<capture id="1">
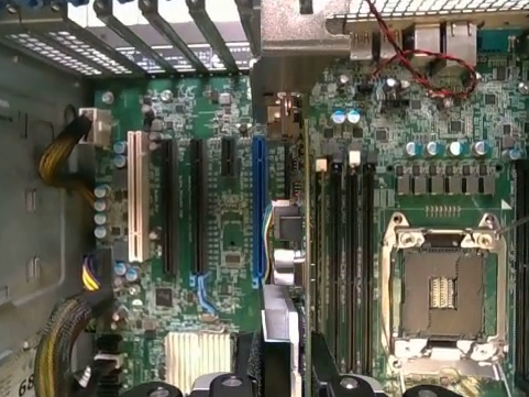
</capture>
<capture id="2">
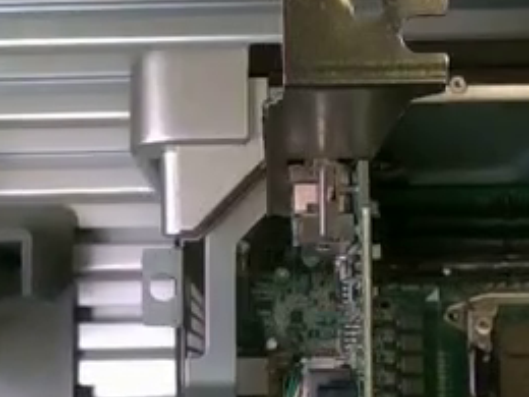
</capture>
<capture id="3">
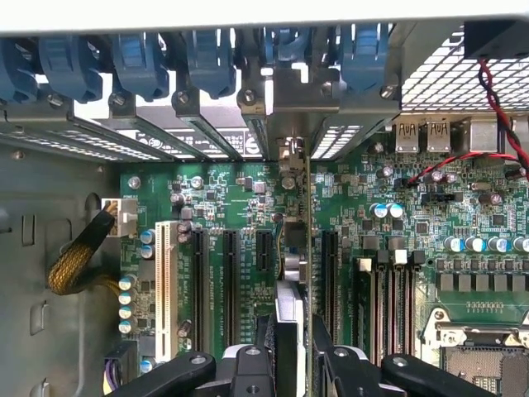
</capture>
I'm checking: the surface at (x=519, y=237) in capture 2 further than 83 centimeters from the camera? No.
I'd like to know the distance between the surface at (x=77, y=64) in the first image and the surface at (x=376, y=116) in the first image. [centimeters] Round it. Best guess: 19 centimeters.
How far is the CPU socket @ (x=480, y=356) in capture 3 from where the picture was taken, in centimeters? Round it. Maybe 20 centimeters.
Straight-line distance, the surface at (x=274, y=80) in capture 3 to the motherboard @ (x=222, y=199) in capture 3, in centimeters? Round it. My estimate is 12 centimeters.
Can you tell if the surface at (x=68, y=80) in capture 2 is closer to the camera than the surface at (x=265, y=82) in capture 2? No.
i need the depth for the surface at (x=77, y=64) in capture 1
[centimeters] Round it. Roughly 25 centimeters from the viewpoint.
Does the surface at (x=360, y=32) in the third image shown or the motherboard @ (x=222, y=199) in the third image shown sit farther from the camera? I think the motherboard @ (x=222, y=199) in the third image shown.
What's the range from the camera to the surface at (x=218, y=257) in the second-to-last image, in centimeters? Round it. Around 25 centimeters.
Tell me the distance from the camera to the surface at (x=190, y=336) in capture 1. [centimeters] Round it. That's 29 centimeters.
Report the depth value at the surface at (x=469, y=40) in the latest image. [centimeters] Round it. Roughly 8 centimeters.
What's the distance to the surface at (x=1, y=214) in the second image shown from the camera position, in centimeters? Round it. 41 centimeters.
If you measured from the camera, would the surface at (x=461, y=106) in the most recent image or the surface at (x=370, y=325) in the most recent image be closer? Looks like the surface at (x=461, y=106) in the most recent image.
